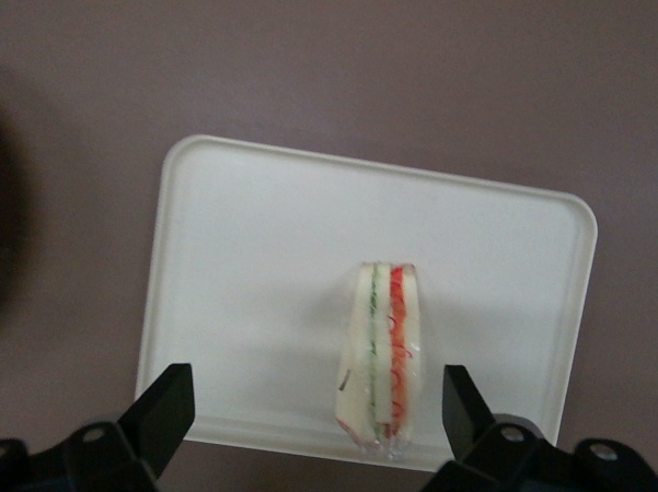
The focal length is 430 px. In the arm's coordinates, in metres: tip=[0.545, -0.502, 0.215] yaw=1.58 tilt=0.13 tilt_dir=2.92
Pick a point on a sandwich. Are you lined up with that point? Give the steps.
Sandwich: pixel (379, 356)
Going straight down, the gripper lands at: (331, 285)
Error right in the image ≈ 0.037 m
Error up in the image ≈ -0.049 m
Image right, in the arm's axes = (cos(yaw), sin(yaw)) = (cos(1.58), sin(1.58)) = (-0.009, 1.000)
Image up, in the arm's axes = (-sin(yaw), cos(yaw)) = (-1.000, -0.009)
Move = error right · image right + error up · image up = 0.037 · (-0.009, 1.000) + (-0.049) · (-1.000, -0.009) = (0.049, 0.037) m
New position = tip + move = (0.545, -0.502) + (0.049, 0.037) = (0.594, -0.465) m
Length of the move = √(0.049² + 0.037²) = 0.061 m
Lined up (within 0.02 m)? 0.061 ≥ 0.02, so no
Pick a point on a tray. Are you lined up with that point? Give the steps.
Tray: pixel (252, 242)
Going straight down, the gripper lands at: (331, 285)
Error right in the image ≈ -0.069 m
Error up in the image ≈ 0.039 m
Image right, in the arm's axes = (cos(yaw), sin(yaw)) = (cos(1.58), sin(1.58)) = (-0.009, 1.000)
Image up, in the arm's axes = (-sin(yaw), cos(yaw)) = (-1.000, -0.009)
Move = error right · image right + error up · image up = -0.069 · (-0.009, 1.000) + 0.039 · (-1.000, -0.009) = (-0.038, -0.069) m
New position = tip + move = (0.545, -0.502) + (-0.038, -0.069) = (0.507, -0.571) m
Length of the move = √((-0.038)² + (-0.069)²) = 0.079 m
Lined up (within 0.02 m)? 0.079 ≥ 0.02, so no
